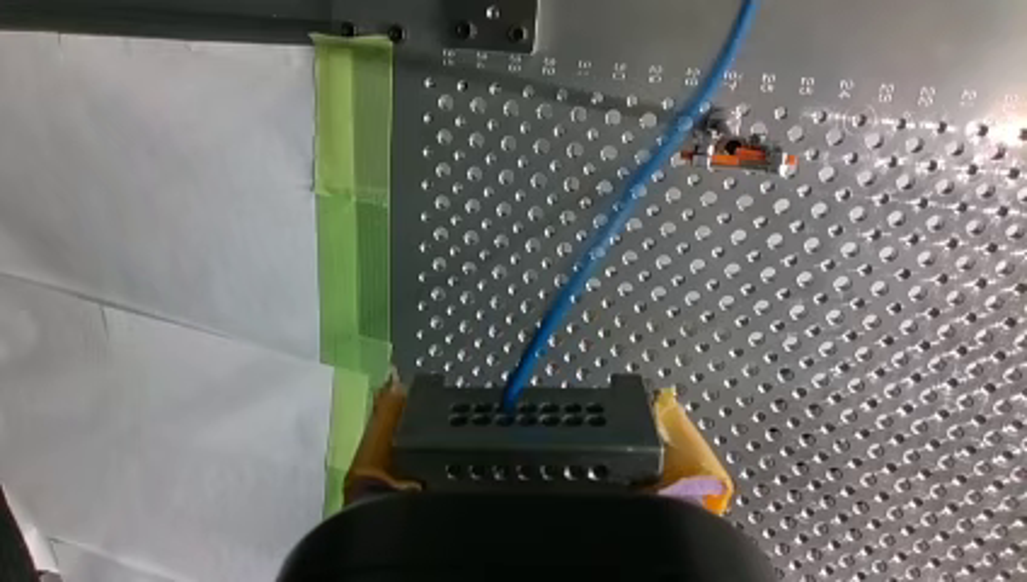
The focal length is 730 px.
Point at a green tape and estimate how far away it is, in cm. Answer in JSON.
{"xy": [354, 59], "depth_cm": 43.8}
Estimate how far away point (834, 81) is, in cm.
38.7
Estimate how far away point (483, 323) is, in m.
0.474
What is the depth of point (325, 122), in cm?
45.5
